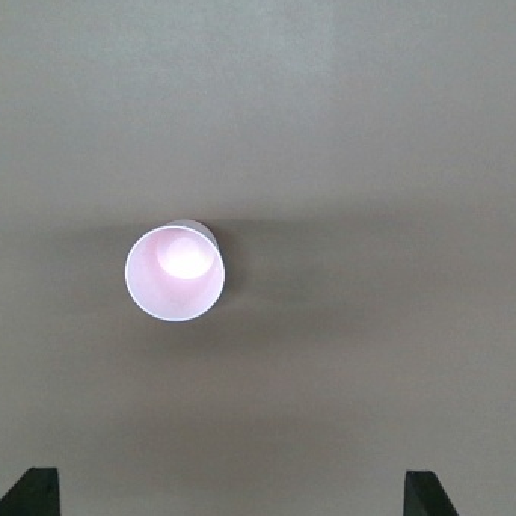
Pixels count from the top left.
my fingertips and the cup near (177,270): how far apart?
37.1 cm
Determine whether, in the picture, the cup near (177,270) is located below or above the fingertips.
above
